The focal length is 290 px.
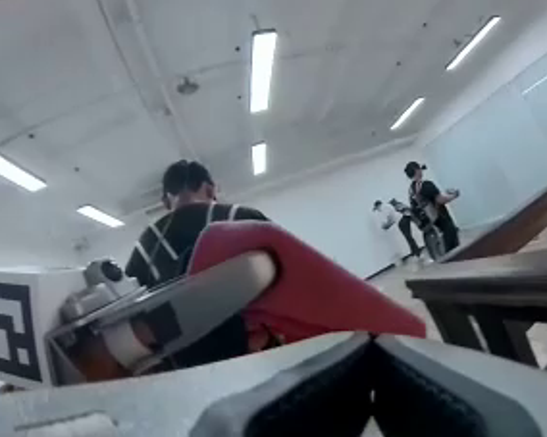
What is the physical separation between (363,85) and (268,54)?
315.7 centimetres

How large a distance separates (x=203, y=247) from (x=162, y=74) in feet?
11.506

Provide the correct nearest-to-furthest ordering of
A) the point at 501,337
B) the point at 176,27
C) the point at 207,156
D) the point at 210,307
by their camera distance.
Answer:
1. the point at 210,307
2. the point at 501,337
3. the point at 176,27
4. the point at 207,156

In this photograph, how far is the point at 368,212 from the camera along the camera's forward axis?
574.5 cm

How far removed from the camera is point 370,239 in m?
5.604

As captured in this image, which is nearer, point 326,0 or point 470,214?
point 326,0

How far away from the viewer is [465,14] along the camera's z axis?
3.102 m

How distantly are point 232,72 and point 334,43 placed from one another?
138.9 centimetres

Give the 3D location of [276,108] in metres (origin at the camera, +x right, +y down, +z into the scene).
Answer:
(-0.009, -1.755, 4.615)

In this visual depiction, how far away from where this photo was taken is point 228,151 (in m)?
5.426

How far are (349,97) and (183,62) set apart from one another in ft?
10.205

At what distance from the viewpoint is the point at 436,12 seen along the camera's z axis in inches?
124.36

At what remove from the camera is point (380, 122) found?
5.781 metres

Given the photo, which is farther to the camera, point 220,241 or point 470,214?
point 470,214

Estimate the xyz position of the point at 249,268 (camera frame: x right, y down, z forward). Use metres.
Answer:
(-0.015, 0.030, 0.182)

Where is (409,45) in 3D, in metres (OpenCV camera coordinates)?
(2.022, -2.815, 3.856)

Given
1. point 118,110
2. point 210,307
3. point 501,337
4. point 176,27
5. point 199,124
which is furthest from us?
point 199,124

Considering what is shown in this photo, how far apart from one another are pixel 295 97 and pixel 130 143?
8.197ft

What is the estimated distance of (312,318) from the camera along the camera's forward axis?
18.5cm

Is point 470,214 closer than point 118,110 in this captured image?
No

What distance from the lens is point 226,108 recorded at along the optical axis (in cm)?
417.6

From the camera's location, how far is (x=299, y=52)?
3484 millimetres

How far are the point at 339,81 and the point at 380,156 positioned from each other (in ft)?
7.362
